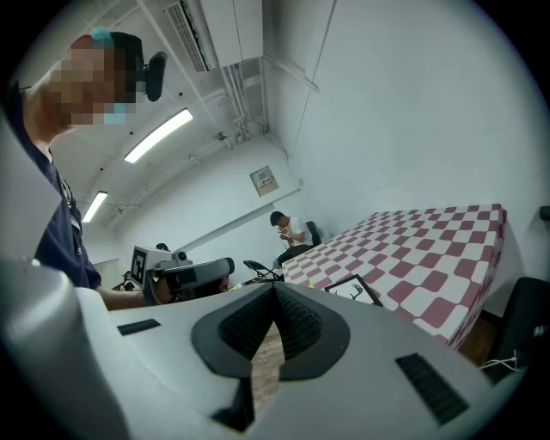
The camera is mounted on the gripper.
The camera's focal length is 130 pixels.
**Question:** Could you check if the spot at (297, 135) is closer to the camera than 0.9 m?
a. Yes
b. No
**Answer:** b

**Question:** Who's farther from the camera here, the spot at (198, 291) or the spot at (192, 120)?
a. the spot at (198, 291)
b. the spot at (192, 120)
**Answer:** b

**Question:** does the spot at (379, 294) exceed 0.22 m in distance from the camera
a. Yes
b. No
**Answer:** a

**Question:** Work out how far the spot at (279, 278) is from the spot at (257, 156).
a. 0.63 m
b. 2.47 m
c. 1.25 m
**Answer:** b

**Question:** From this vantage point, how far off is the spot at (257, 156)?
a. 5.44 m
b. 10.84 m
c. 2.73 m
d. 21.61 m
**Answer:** c

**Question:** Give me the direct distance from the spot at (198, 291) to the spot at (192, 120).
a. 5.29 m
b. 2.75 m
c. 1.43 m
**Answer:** b

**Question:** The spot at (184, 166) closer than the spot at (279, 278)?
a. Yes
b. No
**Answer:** b

